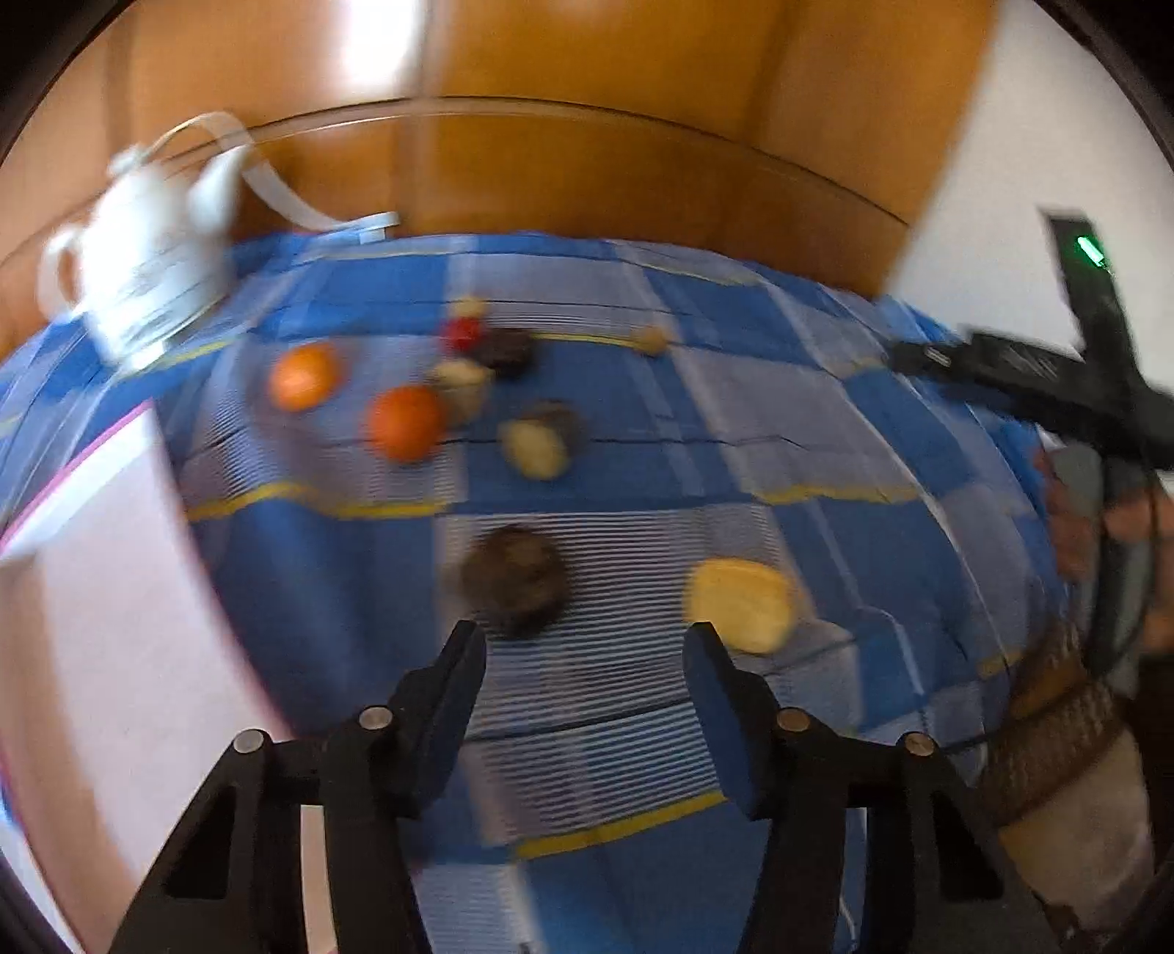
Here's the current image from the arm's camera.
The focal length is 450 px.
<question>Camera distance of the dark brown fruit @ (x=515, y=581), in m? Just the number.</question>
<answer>0.166</answer>
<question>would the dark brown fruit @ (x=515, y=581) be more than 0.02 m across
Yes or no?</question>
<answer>Yes.</answer>
